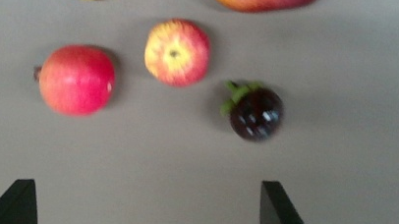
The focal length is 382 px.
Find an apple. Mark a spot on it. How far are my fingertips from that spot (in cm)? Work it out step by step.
Where the fingertips would meet: at (148, 201), depth ≈ 16.4 cm
Apple: at (177, 53), depth ≈ 37.9 cm
Ahead = object depth - fingertip depth = 37.9 - 16.4 = 21.5 cm
Right of the fingertips ≈ 1.5 cm
Down from the fingertips ≈ -6.6 cm
Total distance = sqrt(ahead^2 + right^2 + down^2) = sqrt(21.5^2 + 1.5^2 + (-6.6)^2) = 22.5 cm
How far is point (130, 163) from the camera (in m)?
0.469
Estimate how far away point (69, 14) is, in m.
0.445
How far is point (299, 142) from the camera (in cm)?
45.2
